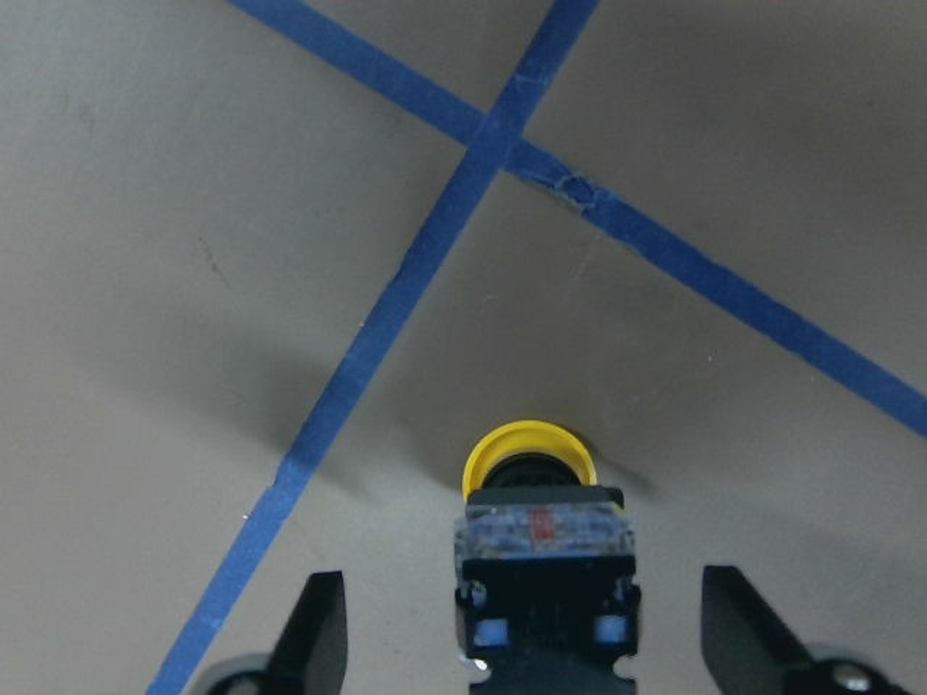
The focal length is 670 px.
The off-center distance of the yellow cap at column 523, row 435 from the gripper centerline is 0.3 cm to the right.
In the gripper's forward direction, the gap from the tips to the yellow cap at column 523, row 435 measures 3.6 cm.
